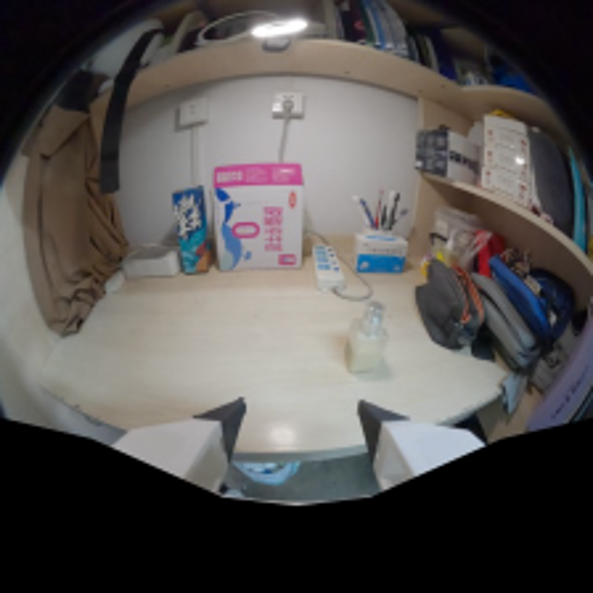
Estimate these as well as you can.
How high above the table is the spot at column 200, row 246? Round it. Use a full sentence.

Relative to the table, the height of the spot at column 200, row 246 is 3 inches.

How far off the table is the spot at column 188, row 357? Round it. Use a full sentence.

The spot at column 188, row 357 is 0 inches above the table.

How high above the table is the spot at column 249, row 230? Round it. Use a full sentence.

The spot at column 249, row 230 is 5 inches above the table.

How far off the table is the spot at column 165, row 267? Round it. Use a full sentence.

Measured up from the table, the spot at column 165, row 267 is at 1 inch.

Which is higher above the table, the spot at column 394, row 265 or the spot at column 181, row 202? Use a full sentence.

The one that's higher is the spot at column 181, row 202.

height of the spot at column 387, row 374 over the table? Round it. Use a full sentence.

Measured up from the table, the spot at column 387, row 374 is at 0 inches.

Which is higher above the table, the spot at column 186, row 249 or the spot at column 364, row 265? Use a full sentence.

Of the spot at column 186, row 249 and the spot at column 364, row 265, the spot at column 186, row 249 is higher.

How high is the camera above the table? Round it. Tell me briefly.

The camera is 11 inches above the table.

